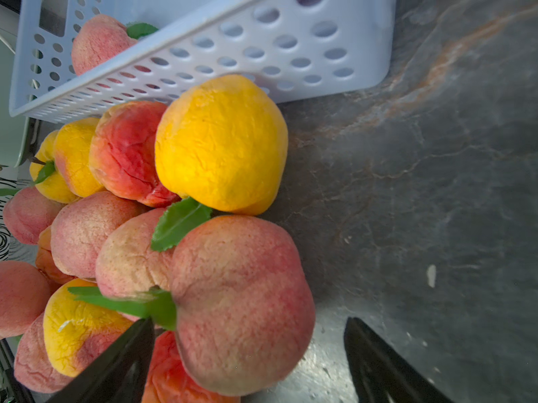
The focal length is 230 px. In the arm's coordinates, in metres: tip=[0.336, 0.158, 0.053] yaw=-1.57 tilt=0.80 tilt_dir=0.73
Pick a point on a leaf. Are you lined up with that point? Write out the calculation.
Leaf: pixel (164, 310)
Spot straight below the gripper: (250, 328)
Error right in the image ≈ -0.026 m
Error up in the image ≈ 0.008 m
Image right, in the arm's axes = (cos(yaw), sin(yaw)) = (cos(-1.57), sin(-1.57)) = (0.001, -1.000)
Image up, in the arm's axes = (-sin(yaw), cos(yaw)) = (1.000, 0.001)
Move = error right · image right + error up · image up = -0.026 · (0.001, -1.000) + 0.008 · (1.000, 0.001) = (0.008, 0.026) m
Goal = tip + move = (0.336, 0.158) + (0.008, 0.026) = (0.344, 0.184) m
Distance to move = √(0.008² + 0.026²) = 0.027 m
Lined up (within 0.02 m)? 0.027 ≥ 0.02, so no
